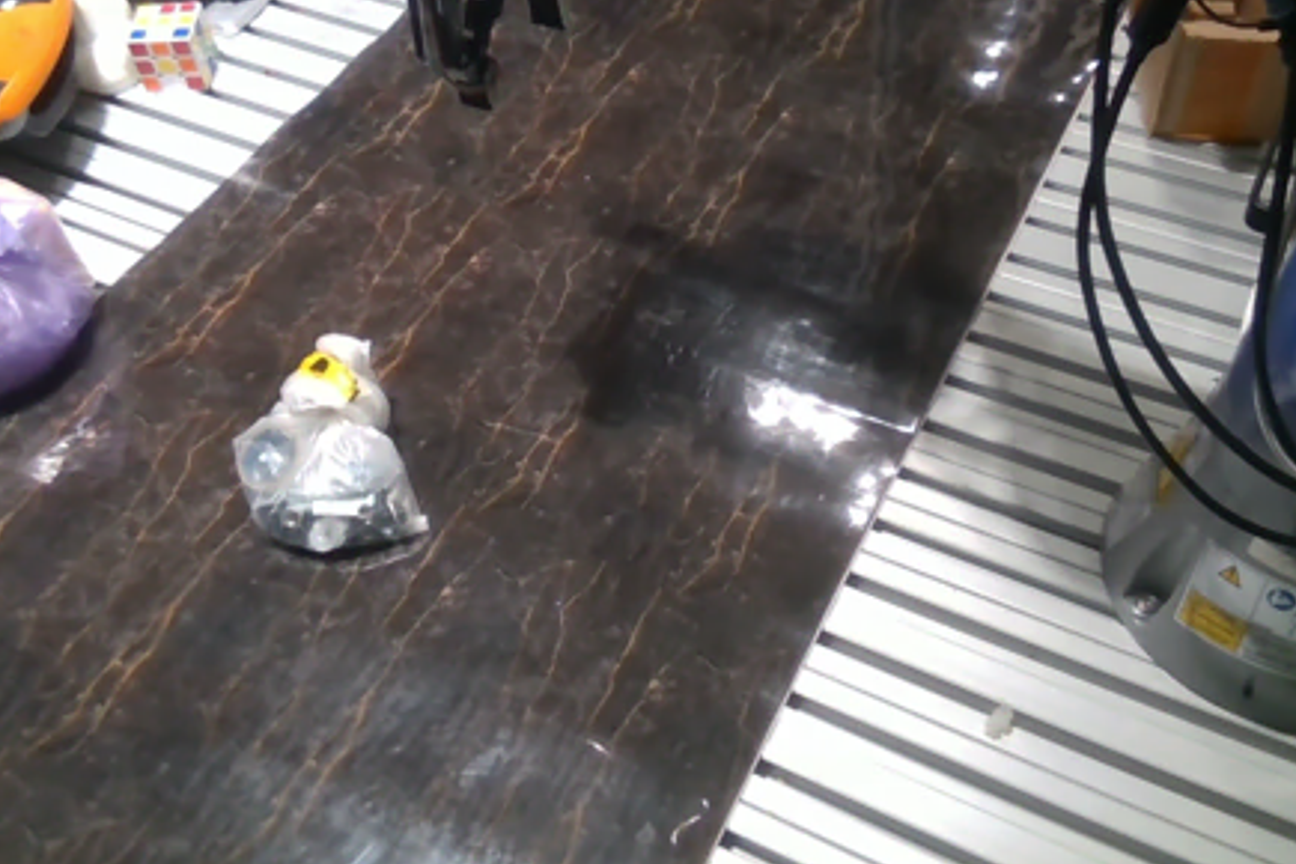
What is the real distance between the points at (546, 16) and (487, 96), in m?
0.09
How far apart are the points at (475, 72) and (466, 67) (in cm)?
1.1
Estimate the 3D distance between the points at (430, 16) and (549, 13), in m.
0.13
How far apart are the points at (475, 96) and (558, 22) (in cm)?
9.5
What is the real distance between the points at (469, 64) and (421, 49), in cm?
3.2
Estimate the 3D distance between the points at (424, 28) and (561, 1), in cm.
11.9
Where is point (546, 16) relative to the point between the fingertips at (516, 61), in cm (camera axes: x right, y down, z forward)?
1.6, -3.2, 2.2
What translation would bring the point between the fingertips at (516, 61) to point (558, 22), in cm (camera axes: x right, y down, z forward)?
2.3, -2.8, 2.1
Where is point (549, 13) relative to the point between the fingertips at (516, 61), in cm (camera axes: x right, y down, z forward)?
1.8, -3.4, 1.9
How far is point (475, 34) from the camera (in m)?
0.76
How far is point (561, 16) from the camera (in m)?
0.85
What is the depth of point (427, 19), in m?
0.74
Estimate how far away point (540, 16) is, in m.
0.86
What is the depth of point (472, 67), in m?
0.78
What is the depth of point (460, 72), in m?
0.78
